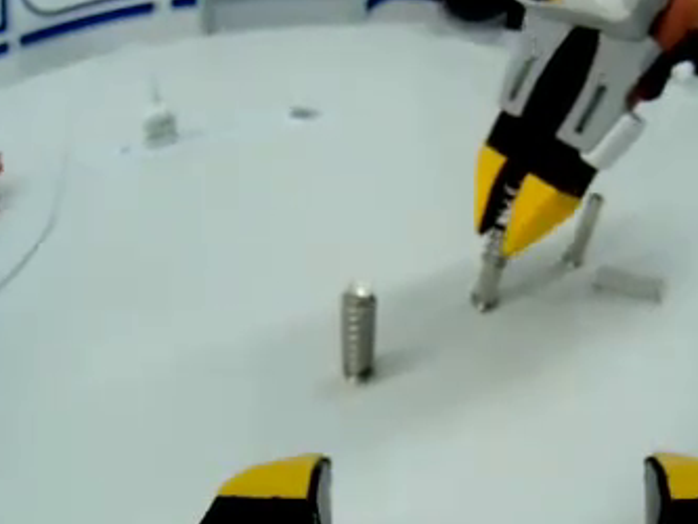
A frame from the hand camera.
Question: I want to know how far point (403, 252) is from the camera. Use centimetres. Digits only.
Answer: 30

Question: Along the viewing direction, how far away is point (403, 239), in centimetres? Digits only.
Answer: 32

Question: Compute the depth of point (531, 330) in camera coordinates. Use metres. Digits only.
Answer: 0.25

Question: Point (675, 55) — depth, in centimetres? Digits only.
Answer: 15

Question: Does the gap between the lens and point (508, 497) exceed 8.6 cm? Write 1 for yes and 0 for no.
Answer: 1

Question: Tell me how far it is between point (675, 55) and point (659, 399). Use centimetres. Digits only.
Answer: 19

